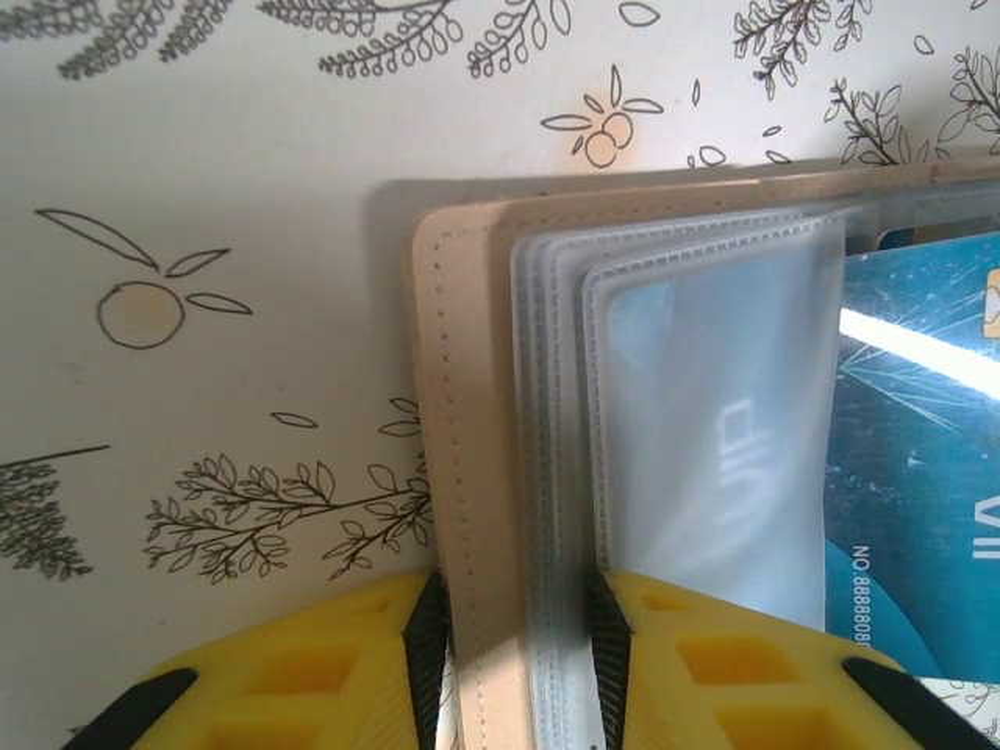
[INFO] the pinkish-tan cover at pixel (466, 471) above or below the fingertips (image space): Above
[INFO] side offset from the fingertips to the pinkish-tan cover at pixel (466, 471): Left 0.7 cm
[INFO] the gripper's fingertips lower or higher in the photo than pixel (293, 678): Higher
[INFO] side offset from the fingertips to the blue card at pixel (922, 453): Right 6.8 cm
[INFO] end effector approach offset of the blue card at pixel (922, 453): 1.6 cm
